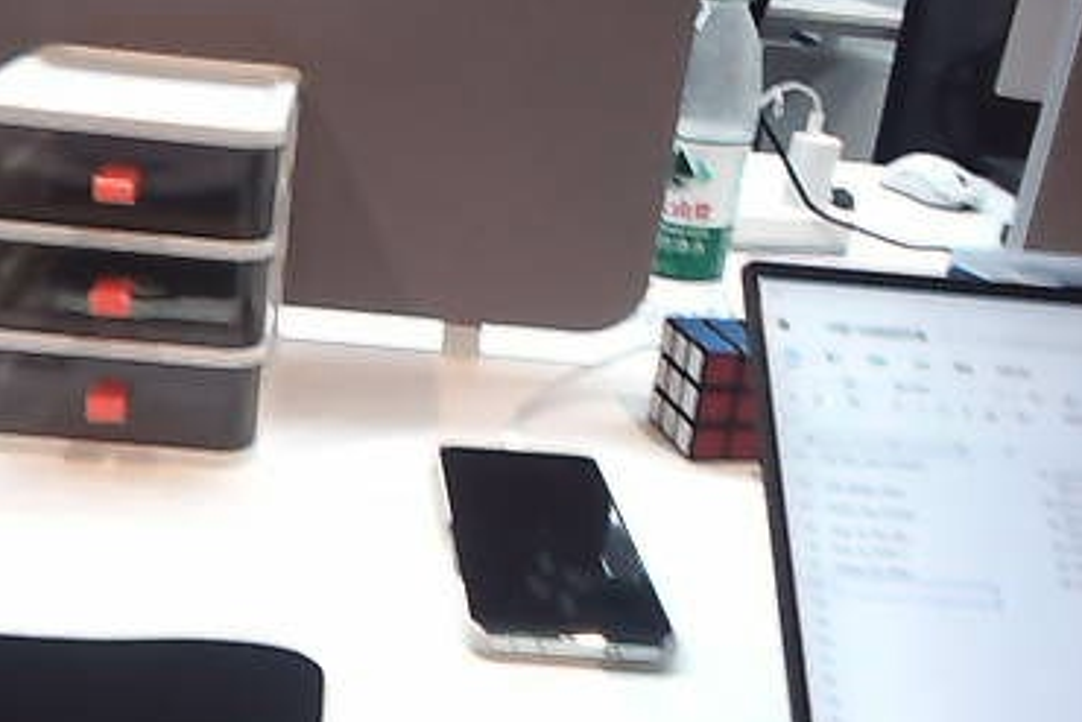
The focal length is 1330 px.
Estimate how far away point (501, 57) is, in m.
0.682
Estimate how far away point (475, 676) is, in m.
0.450
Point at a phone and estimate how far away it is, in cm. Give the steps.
Location: (554, 551)
Endpoints: (454, 558), (641, 558)
Apparent size = 641 − 454 = 187 px
Physical size ≈ 7.4 cm
Distance = focal length × physical size / apparent size = 1330 × 7.4 / 187 = 52.6 cm
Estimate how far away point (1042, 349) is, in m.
0.385
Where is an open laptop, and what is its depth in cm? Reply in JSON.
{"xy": [1042, 641], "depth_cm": 34.1}
